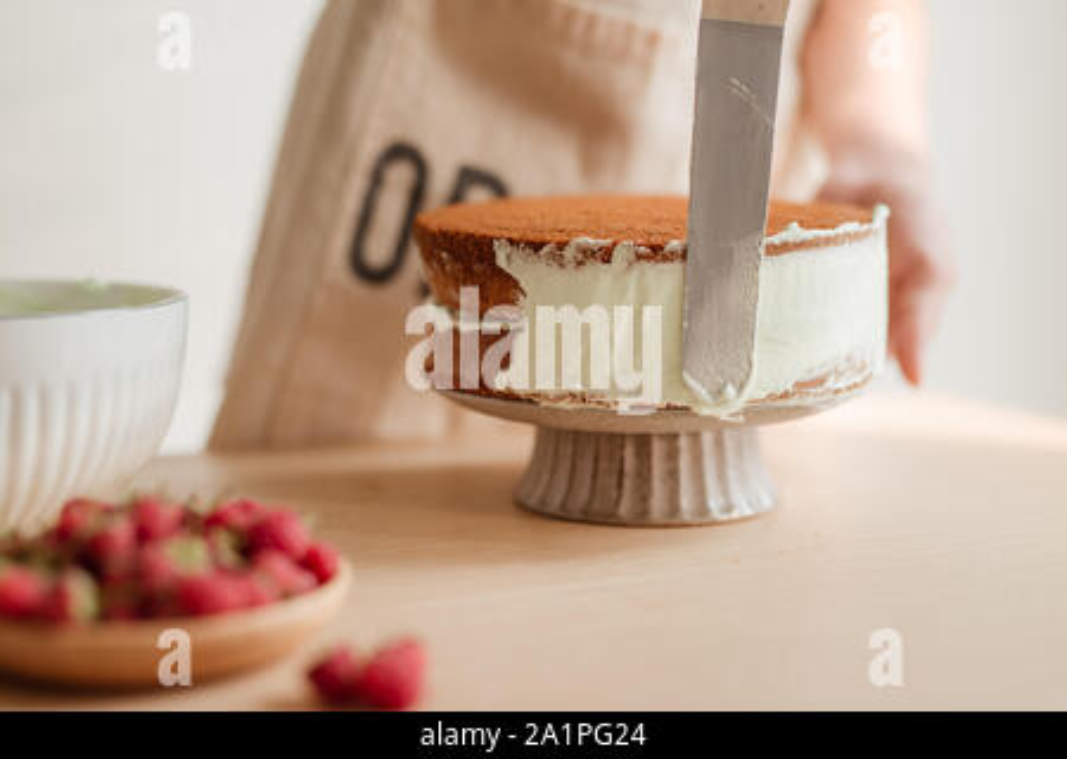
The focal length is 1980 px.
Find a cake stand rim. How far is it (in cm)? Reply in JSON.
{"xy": [639, 423], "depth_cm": 75.9}
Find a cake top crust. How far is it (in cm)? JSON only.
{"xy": [624, 224], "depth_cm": 77.3}
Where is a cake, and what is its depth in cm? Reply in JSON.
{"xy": [648, 285], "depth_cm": 73.6}
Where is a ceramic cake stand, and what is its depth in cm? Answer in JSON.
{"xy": [641, 463], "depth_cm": 79.6}
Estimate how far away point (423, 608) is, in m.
0.697
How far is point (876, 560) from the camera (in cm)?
75.4
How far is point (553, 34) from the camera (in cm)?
94.1
